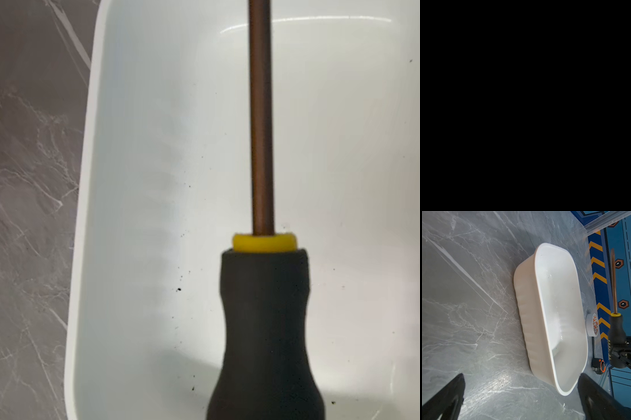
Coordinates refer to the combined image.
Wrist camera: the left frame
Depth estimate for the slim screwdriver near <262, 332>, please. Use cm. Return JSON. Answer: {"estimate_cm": 7.3}
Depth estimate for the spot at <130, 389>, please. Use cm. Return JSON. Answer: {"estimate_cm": 20.8}
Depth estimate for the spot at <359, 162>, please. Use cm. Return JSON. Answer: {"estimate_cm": 20.3}
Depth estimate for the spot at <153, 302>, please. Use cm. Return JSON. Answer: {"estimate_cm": 22.8}
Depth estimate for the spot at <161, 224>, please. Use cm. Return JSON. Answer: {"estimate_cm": 23.2}
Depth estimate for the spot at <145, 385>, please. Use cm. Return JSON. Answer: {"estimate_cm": 21.7}
